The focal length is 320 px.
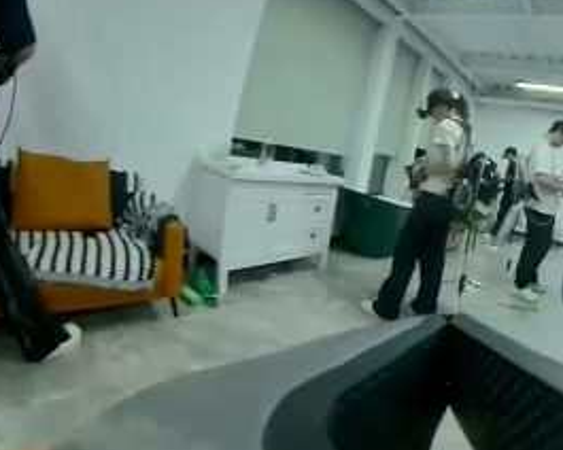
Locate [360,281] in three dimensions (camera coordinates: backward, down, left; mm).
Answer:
(-2621, 467, -603)

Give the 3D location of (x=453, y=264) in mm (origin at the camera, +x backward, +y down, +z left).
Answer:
(-3088, 483, -1733)

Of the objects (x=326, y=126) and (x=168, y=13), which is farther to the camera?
(x=326, y=126)

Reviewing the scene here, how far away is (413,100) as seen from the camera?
3873 mm

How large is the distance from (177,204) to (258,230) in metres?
0.592

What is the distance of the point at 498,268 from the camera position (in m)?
3.003

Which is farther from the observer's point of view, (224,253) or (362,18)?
(362,18)

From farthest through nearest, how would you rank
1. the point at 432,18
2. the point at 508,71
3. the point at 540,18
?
the point at 508,71
the point at 432,18
the point at 540,18

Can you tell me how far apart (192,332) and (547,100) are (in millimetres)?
5127

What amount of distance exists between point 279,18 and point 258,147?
1.105 m

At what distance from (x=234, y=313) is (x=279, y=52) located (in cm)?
201.0

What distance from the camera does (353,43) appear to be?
301.5 centimetres

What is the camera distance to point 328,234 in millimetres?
2716

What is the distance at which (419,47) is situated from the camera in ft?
11.428

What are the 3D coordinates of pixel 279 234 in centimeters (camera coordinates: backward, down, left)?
(-240.3, 6.7, 1.5)

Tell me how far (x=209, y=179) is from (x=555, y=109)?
4739 mm

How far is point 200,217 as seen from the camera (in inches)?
91.73

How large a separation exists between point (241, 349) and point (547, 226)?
248.3cm

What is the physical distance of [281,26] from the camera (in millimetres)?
2492

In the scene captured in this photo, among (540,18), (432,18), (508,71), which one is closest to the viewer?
(540,18)

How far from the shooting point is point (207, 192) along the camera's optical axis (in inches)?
88.67

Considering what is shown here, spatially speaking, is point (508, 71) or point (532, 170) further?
point (508, 71)

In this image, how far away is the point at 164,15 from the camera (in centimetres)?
189.7
